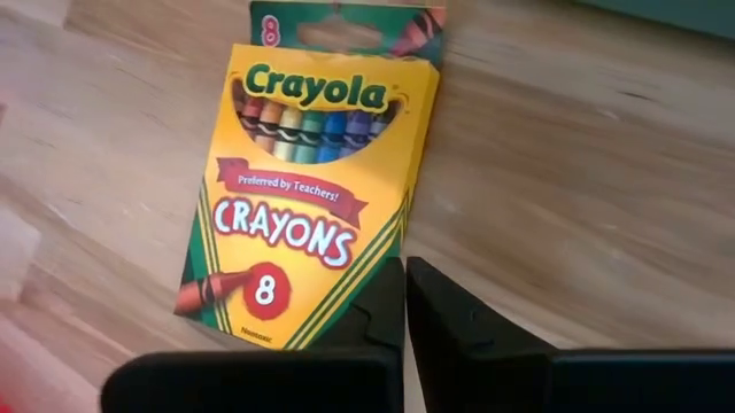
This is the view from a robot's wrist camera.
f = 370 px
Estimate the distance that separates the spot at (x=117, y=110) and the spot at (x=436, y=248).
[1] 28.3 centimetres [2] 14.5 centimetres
[2]
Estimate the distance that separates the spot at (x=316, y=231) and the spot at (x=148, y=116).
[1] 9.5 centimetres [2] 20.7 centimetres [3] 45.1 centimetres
[1]
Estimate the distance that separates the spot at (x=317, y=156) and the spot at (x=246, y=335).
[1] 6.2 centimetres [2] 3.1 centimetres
[1]
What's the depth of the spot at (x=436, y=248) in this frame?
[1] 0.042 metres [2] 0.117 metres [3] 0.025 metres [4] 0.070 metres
[2]
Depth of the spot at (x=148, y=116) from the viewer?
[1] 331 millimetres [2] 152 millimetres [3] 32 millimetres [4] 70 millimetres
[2]
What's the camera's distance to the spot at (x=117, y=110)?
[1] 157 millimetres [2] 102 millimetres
[1]
